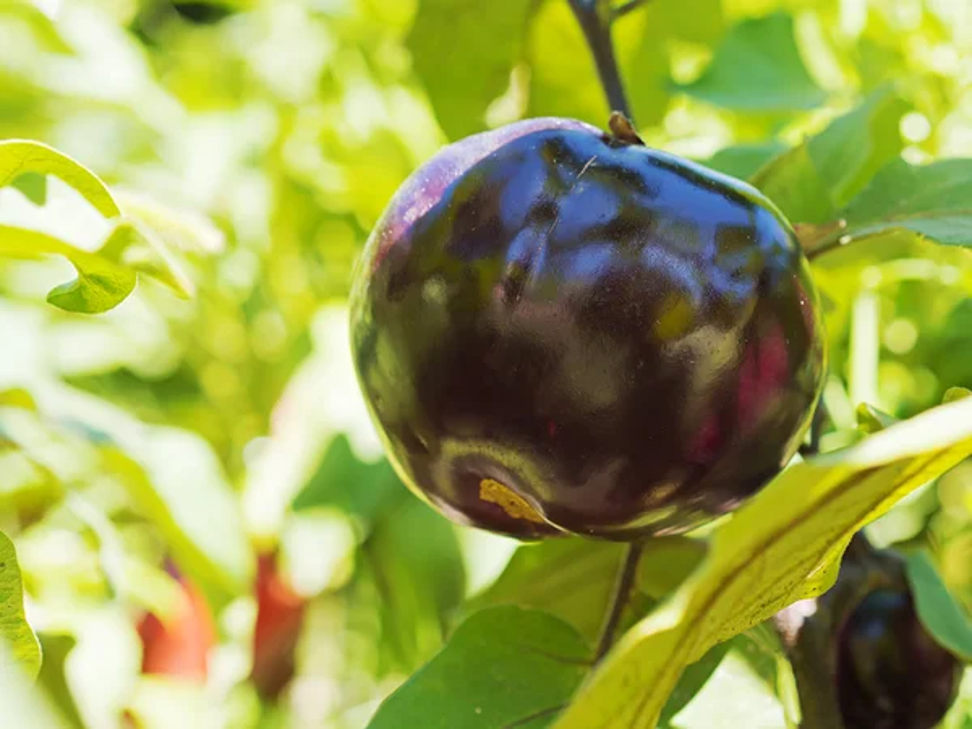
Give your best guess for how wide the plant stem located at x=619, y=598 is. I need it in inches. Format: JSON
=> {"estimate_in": 0.2}
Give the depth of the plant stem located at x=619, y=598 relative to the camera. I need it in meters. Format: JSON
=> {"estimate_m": 0.454}
